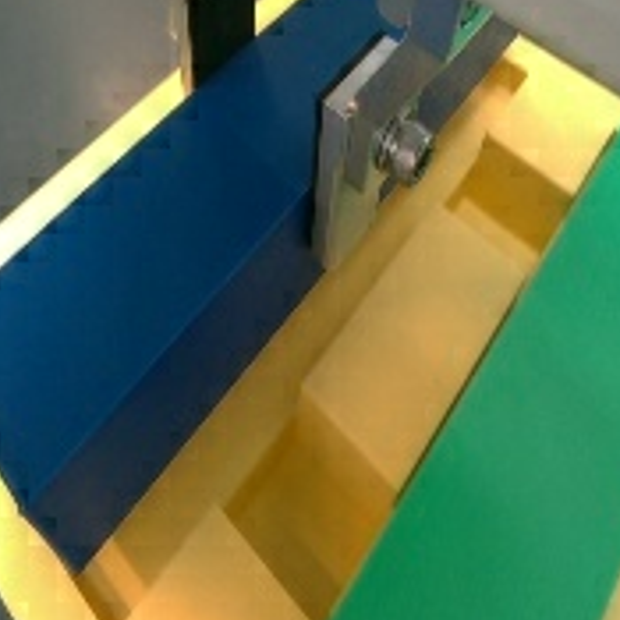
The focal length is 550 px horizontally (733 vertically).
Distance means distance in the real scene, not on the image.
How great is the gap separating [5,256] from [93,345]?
0.079 m

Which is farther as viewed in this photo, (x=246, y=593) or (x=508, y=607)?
(x=246, y=593)

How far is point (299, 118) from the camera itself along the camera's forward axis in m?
0.131

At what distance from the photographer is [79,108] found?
0.266 meters

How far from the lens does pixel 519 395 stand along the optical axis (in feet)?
0.415

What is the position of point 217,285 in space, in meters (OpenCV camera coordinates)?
(-0.019, -0.004, 0.110)

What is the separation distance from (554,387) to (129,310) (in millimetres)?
92

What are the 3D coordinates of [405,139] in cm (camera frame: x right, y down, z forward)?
(1.8, -2.5, 10.9)

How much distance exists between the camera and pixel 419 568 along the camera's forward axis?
0.357 feet

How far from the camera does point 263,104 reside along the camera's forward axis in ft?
0.433

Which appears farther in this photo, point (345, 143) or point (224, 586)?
point (224, 586)

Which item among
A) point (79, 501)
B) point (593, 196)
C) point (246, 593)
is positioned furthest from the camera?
point (593, 196)

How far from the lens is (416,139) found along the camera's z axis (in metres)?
0.109

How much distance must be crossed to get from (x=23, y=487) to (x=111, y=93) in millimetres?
217

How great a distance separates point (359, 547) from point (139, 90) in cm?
20.5

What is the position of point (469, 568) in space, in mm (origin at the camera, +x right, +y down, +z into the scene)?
(30, 37, 110)

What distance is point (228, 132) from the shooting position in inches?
5.02

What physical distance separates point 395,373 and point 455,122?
9.2 cm

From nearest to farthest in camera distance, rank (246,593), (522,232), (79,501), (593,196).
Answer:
(79,501) → (246,593) → (593,196) → (522,232)

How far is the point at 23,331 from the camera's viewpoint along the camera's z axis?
10.2cm

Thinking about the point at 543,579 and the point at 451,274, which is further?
the point at 451,274

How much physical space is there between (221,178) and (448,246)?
8.4cm

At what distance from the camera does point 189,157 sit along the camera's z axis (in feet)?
0.406
